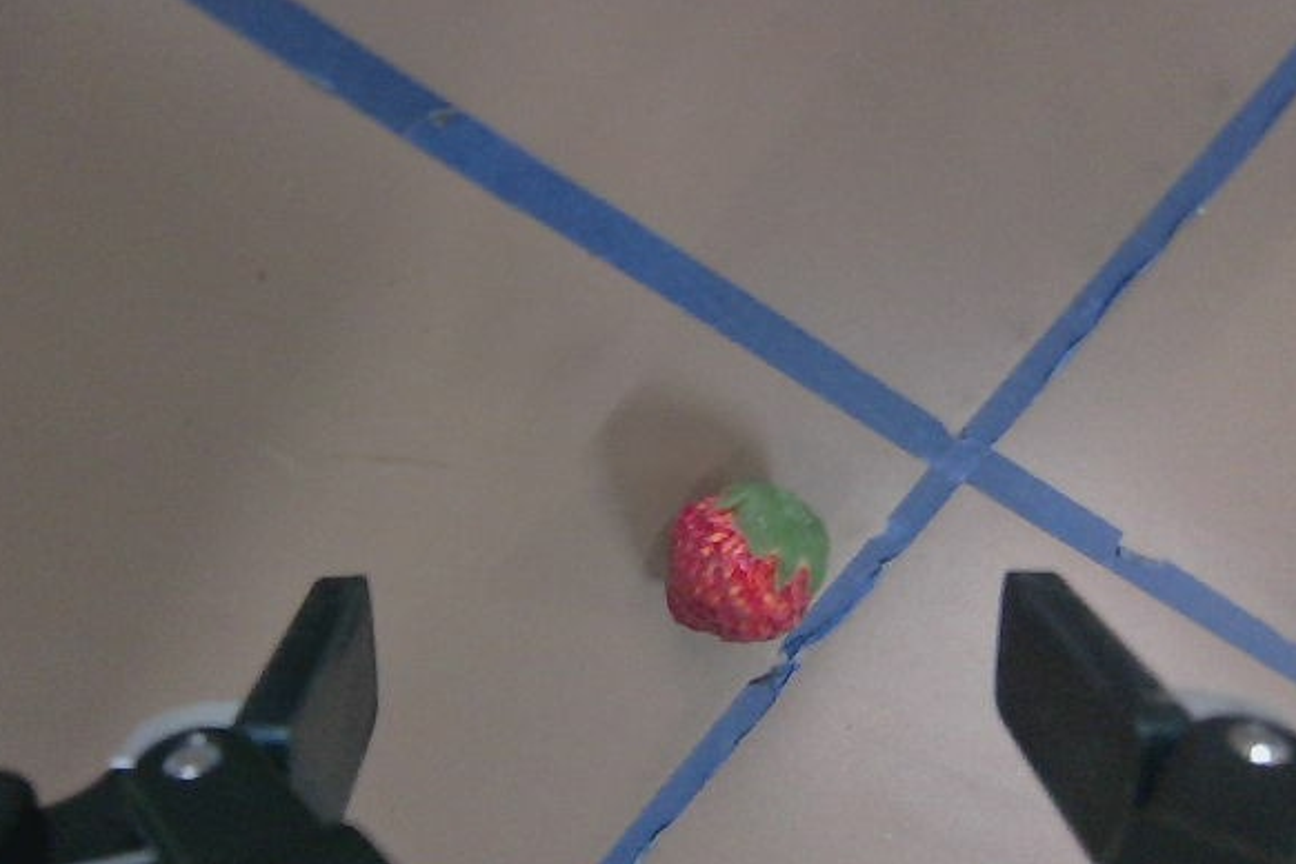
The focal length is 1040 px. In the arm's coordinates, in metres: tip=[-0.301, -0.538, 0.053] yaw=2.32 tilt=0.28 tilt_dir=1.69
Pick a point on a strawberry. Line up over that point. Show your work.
Strawberry: pixel (745, 563)
Spot straight below the gripper: (600, 430)
Gap right in the image ≈ 0.025 m
Gap up in the image ≈ -0.020 m
Image right, in the arm's axes = (cos(yaw), sin(yaw)) = (cos(2.32), sin(2.32)) = (-0.681, 0.732)
Image up, in the arm's axes = (-sin(yaw), cos(yaw)) = (-0.732, -0.681)
Move = gap right × image right + gap up × image up = 0.025 × (-0.681, 0.732) + (-0.020) × (-0.732, -0.681) = (-0.002, 0.032) m
New position = tip + move = (-0.301, -0.538) + (-0.002, 0.032) = (-0.303, -0.506) m
Length of the move = √((-0.002)² + 0.032²) = 0.032 m
Lined up before the move (within 0.02 m)? 0.032 ≥ 0.02, so no
